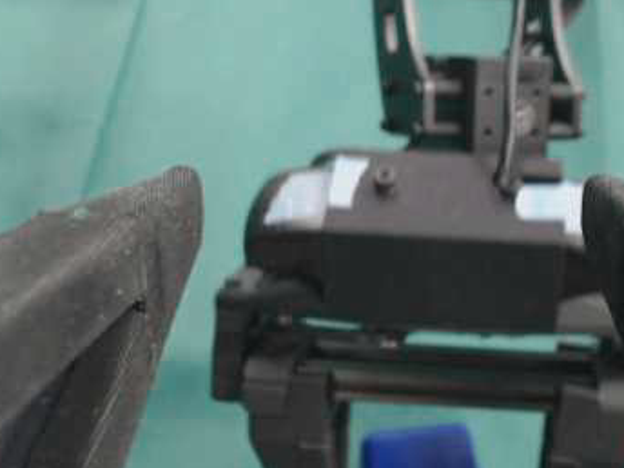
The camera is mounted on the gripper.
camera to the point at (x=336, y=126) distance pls 54.5 cm
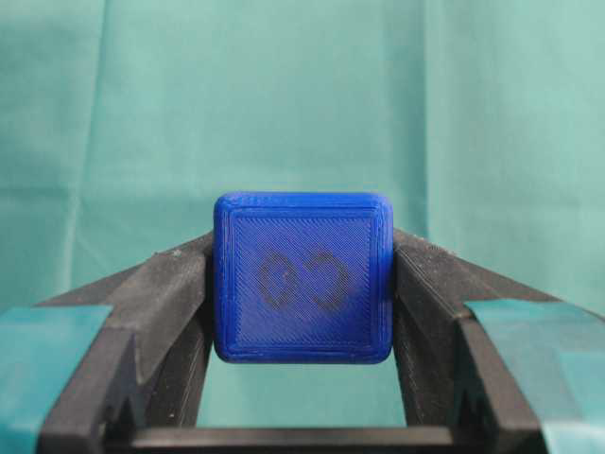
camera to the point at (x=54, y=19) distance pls 44.5 cm
